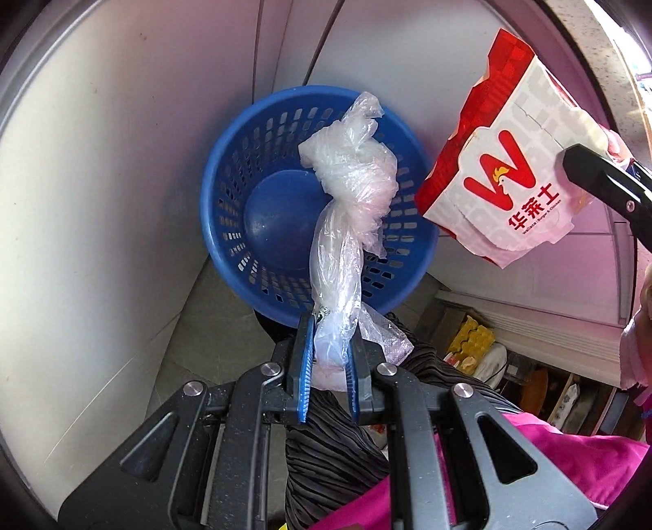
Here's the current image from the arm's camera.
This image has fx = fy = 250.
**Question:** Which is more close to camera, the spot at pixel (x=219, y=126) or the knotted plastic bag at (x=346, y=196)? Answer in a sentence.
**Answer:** The knotted plastic bag at (x=346, y=196) is nearer the lens.

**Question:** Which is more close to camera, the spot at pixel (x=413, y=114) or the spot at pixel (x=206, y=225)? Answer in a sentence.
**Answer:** The spot at pixel (x=206, y=225) is nearer the lens.

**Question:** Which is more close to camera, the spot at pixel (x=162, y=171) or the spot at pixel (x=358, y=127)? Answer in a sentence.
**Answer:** The spot at pixel (x=358, y=127) is nearer the lens.

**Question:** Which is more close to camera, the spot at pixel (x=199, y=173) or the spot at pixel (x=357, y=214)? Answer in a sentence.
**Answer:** The spot at pixel (x=357, y=214) is nearer the lens.

